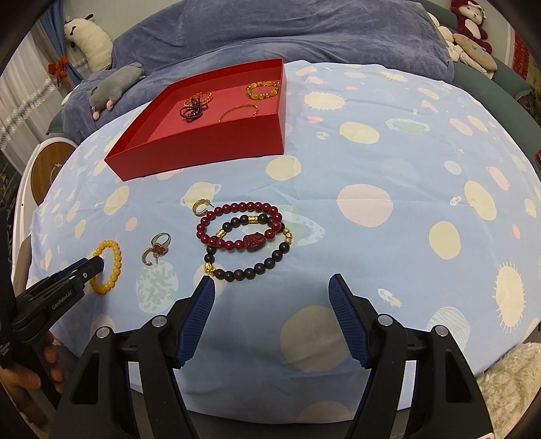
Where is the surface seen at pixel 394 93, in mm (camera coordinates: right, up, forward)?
(212, 232, 261)

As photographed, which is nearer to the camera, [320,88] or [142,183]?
[142,183]

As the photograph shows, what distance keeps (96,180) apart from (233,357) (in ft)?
1.250

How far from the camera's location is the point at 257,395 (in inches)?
4.08

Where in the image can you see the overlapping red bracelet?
(243, 222)

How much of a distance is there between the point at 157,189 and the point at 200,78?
0.881 feet

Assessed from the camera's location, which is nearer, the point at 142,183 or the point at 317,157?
the point at 317,157

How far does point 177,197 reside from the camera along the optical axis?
0.206 meters

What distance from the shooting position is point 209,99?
1.053ft

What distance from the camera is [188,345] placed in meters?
0.071

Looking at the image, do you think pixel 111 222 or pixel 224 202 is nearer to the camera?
pixel 224 202

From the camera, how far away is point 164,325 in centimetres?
7.0

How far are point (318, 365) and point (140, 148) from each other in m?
0.271

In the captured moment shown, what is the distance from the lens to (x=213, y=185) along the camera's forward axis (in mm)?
203

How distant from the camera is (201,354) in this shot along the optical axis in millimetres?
123

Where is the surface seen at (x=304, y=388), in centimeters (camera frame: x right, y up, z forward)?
(2.0, -10.2, 10.2)

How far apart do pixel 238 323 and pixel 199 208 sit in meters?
0.113

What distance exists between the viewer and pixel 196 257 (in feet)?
0.545
